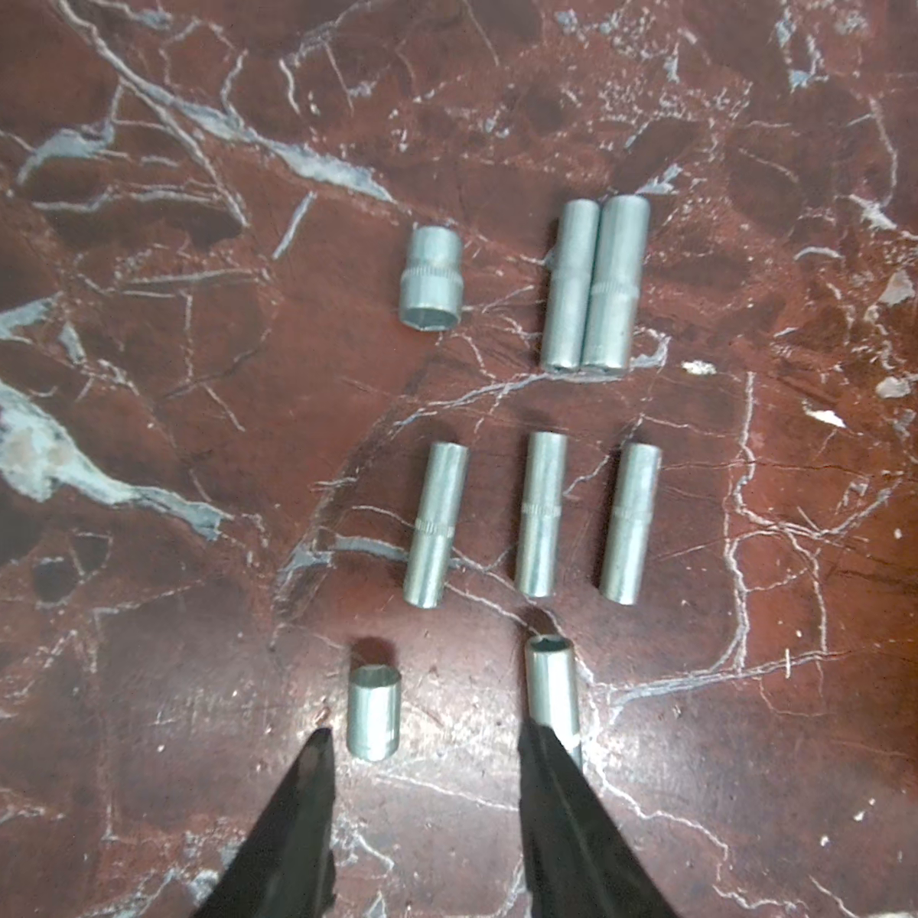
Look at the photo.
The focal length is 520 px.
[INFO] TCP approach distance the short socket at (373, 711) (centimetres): 4
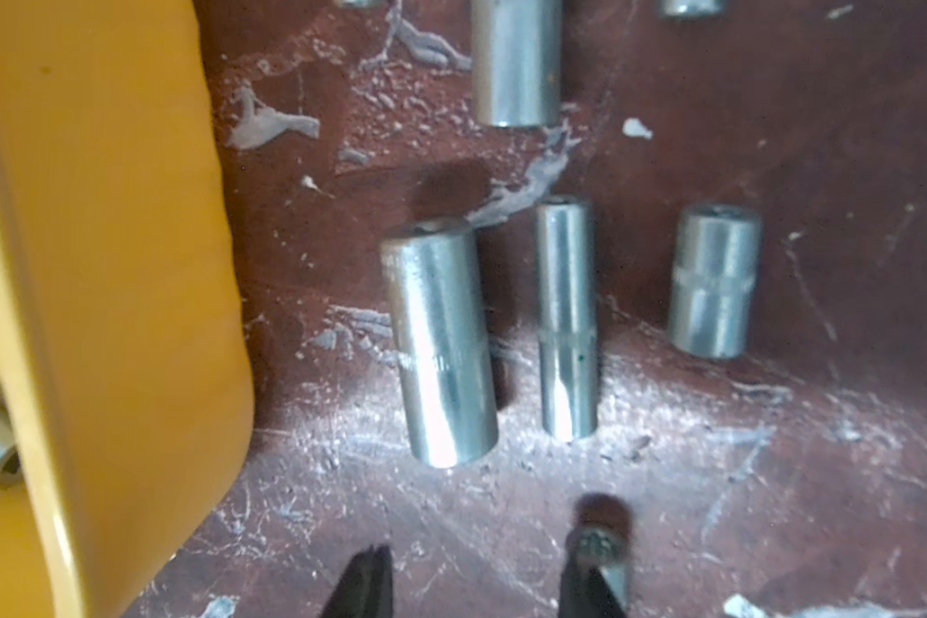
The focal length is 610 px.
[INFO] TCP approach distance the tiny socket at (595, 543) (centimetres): 3
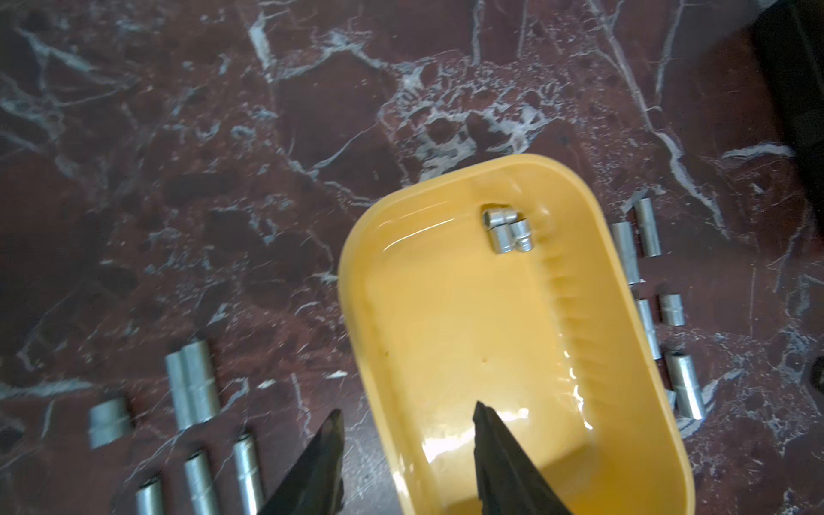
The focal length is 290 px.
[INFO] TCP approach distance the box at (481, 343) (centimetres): 11
